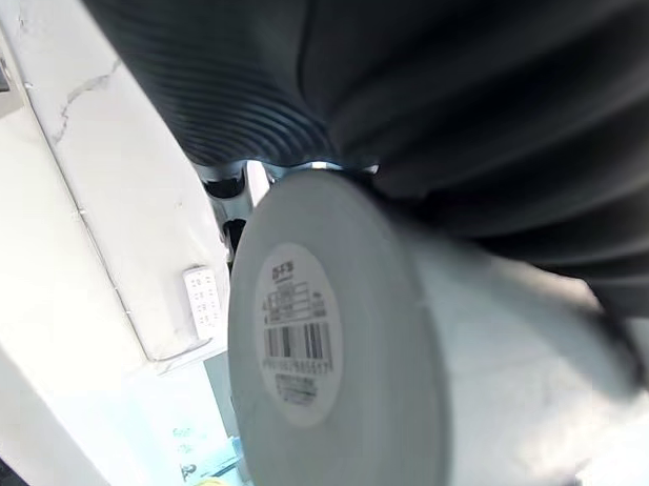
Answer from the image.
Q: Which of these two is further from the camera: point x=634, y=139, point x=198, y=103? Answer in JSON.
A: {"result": "point x=198, y=103"}
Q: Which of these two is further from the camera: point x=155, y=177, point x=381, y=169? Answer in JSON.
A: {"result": "point x=155, y=177"}
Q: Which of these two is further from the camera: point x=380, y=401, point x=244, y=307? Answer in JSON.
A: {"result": "point x=244, y=307"}
